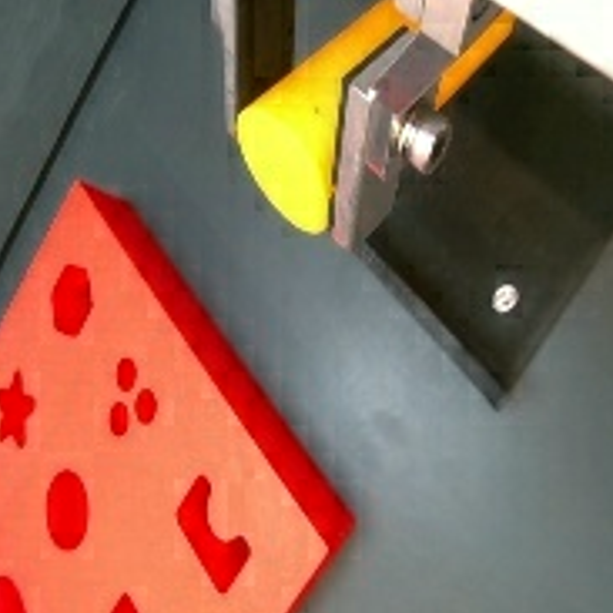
By my estimate, pixel (98, 293) is 31 cm from the camera.
The real-world distance between pixel (353, 41) and pixel (447, 31) is approximately 7 cm.
The distance between the camera and pixel (450, 581) comes out to 28 cm.
Pixel (437, 520) lies at a distance from pixel (125, 423) of about 18 cm.
A straight line from pixel (450, 581) to pixel (98, 293) would be 23 cm long.
The distance from the camera to pixel (447, 31) is 10 cm.
